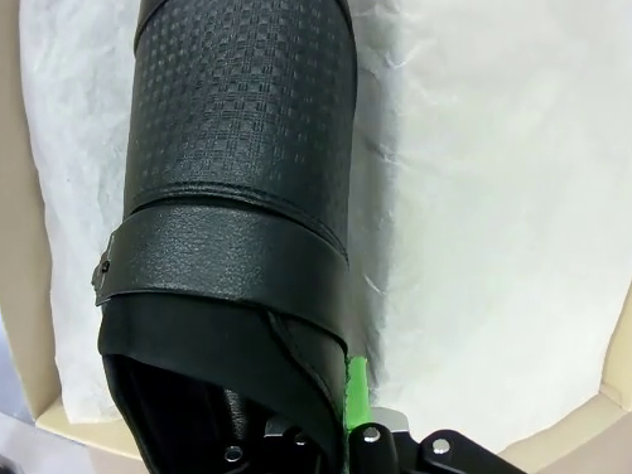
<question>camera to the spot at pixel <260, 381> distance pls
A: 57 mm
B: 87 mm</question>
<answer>B</answer>
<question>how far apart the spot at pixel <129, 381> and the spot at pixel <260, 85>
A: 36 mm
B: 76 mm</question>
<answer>B</answer>
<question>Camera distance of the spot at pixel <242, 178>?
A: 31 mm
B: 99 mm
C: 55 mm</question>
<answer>B</answer>
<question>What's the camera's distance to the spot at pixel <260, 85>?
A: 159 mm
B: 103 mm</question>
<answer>B</answer>
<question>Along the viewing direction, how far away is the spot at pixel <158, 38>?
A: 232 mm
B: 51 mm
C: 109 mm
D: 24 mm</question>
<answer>C</answer>
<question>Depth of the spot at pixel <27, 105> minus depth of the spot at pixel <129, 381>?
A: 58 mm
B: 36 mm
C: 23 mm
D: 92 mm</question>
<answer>D</answer>
